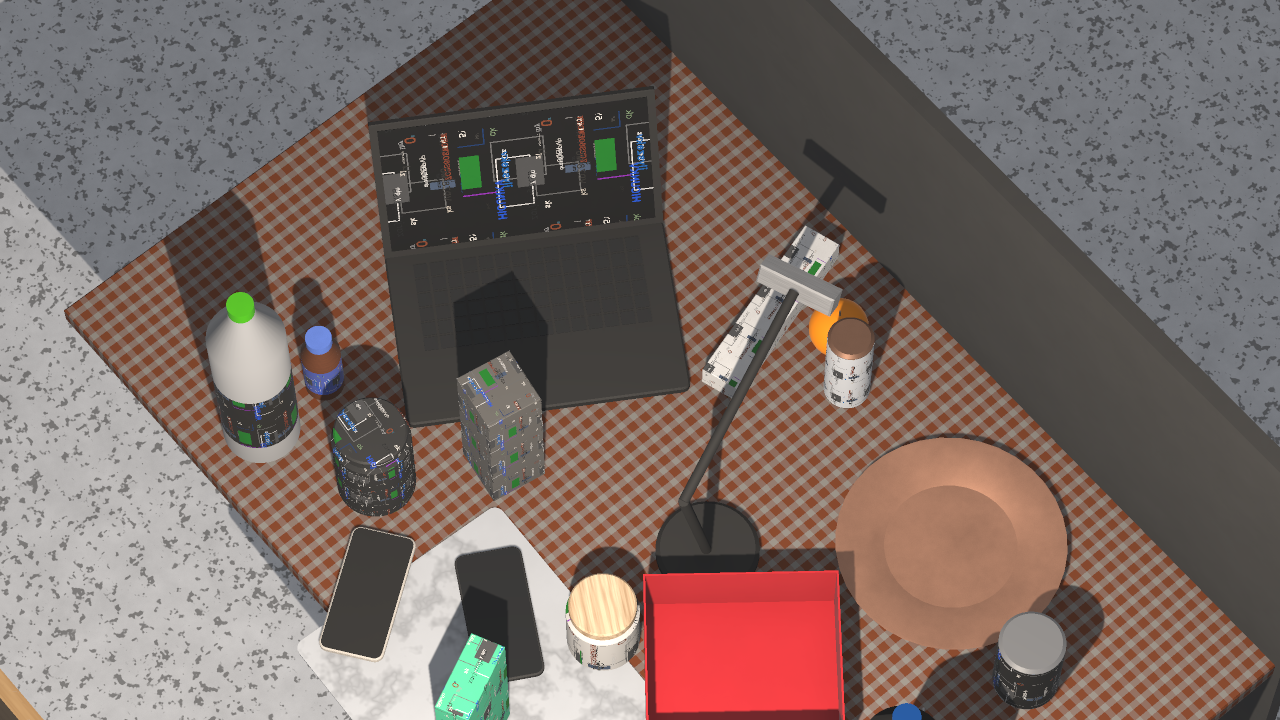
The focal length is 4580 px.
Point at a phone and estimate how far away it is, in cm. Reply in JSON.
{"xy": [501, 607], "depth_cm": 510.4}
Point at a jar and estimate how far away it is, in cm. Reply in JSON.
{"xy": [373, 457], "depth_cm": 504.4}
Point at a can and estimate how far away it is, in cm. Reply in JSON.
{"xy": [848, 362], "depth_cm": 511.3}
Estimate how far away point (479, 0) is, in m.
6.354
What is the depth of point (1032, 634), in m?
4.981
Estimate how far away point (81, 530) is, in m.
6.000
